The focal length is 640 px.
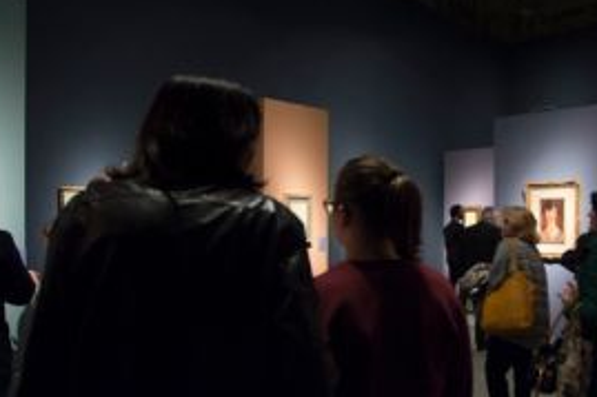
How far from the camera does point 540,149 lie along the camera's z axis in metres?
8.48

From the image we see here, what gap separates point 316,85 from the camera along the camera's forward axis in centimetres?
983

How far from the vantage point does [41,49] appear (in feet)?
23.4

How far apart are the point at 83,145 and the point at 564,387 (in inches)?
222

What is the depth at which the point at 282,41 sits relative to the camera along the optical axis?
9406 millimetres

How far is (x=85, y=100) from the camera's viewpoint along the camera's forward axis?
24.3ft

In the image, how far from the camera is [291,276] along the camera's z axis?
1394mm

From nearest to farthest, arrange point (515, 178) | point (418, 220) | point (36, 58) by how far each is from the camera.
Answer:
point (418, 220)
point (36, 58)
point (515, 178)

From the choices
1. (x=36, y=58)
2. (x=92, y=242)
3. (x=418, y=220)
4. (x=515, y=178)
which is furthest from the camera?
(x=515, y=178)

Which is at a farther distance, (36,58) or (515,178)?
(515,178)

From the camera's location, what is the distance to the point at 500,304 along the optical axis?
431 centimetres

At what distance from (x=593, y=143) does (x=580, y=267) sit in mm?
5078

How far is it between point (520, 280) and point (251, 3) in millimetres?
6102

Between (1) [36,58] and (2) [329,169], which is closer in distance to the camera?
(1) [36,58]

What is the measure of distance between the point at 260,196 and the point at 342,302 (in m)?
0.38

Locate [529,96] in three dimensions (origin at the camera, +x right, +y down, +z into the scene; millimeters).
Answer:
(4765, -2094, 12731)

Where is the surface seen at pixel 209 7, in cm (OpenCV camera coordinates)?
(-101, -236, 858)

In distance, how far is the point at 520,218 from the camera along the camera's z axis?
4.52 m

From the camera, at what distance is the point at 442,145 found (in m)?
11.8

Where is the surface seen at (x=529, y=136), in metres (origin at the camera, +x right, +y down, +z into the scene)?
(3.25, -0.87, 8.65)

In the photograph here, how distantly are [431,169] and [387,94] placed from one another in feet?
5.41

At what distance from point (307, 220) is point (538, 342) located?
14.2ft
